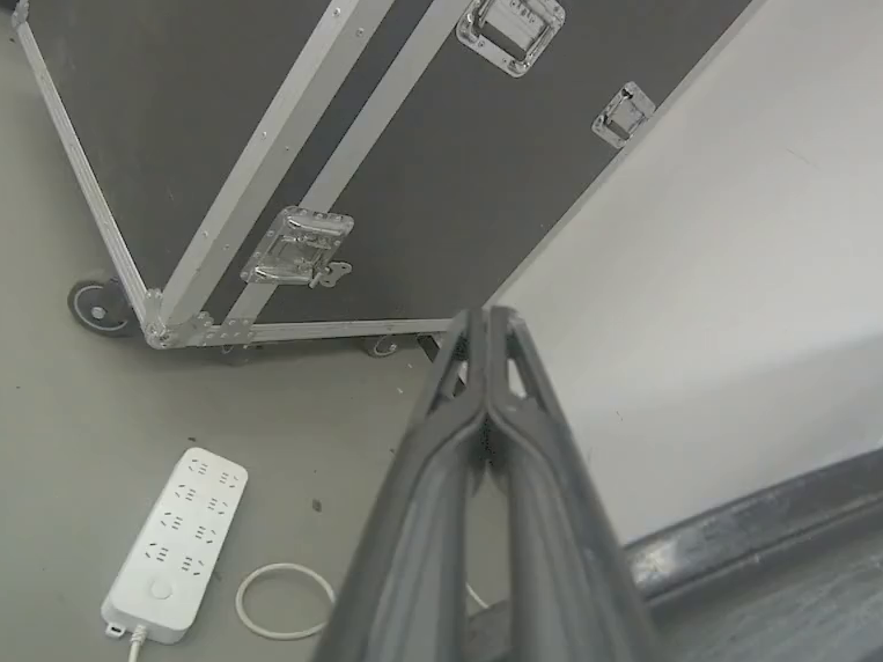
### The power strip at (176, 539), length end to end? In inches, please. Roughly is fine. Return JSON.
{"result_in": 10}

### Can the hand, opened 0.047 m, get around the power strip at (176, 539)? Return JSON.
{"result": false}

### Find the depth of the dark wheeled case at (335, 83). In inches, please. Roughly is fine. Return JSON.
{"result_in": 26}

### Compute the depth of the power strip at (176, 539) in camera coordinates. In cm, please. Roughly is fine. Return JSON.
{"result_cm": 70}

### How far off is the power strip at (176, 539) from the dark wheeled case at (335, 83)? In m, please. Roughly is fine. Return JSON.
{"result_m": 0.60}

